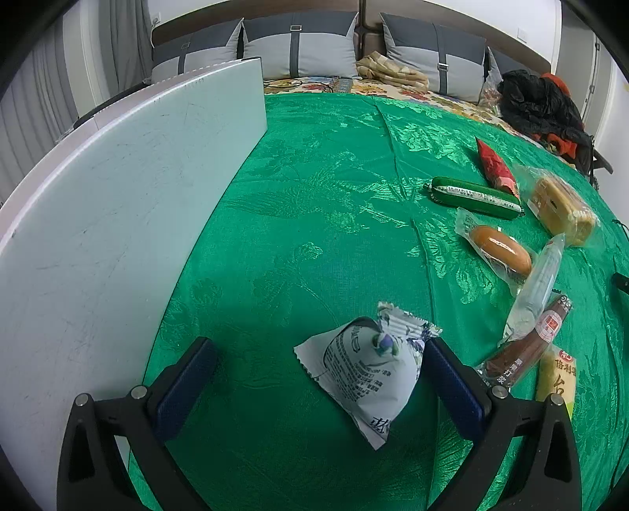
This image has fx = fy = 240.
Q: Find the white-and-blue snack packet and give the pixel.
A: (369,377)
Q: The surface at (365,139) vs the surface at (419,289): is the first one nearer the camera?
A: no
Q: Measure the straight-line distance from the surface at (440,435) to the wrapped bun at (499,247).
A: Close to 12.7 cm.
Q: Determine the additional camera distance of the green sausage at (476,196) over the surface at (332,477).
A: The green sausage at (476,196) is farther by 8.8 cm.
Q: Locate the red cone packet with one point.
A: (495,165)
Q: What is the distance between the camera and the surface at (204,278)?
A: 13.9 cm or so.
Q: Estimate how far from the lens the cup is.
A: I don't see any cup in this image.
